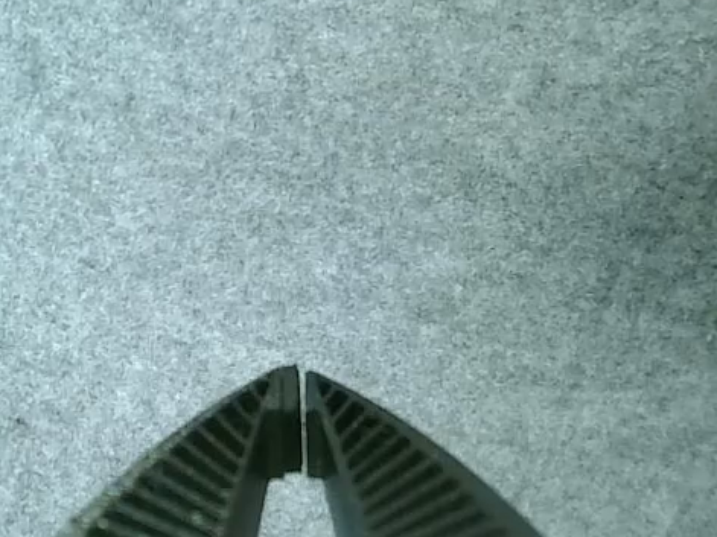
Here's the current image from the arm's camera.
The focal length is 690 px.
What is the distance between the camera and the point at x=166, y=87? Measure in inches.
12.2 in

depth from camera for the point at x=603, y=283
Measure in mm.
274 mm

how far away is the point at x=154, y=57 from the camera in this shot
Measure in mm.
312 mm

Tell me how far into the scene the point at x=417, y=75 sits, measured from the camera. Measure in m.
0.289 m

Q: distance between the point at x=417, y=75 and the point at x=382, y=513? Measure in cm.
22.8 cm

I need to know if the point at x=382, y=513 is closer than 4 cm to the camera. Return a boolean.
false

